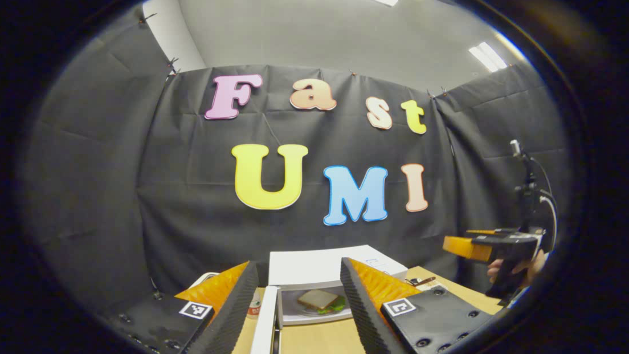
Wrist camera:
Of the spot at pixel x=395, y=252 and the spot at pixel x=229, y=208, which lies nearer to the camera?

the spot at pixel x=229, y=208

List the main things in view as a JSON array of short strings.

["colorful letters", "black curtain", "gripper fingers", "square black-and-white markers", "white box-like object", "table", "handheld device", "hand", "ceiling lights"]

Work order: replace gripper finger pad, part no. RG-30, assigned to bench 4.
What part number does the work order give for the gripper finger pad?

Part no. RG-30

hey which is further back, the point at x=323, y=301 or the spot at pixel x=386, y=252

the spot at pixel x=386, y=252

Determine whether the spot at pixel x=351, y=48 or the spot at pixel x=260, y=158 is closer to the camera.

the spot at pixel x=260, y=158

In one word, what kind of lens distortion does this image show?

Fisheye

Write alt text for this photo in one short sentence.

A wide-angle view from a gripper over a table, facing a black curtain with colorful letters on it.

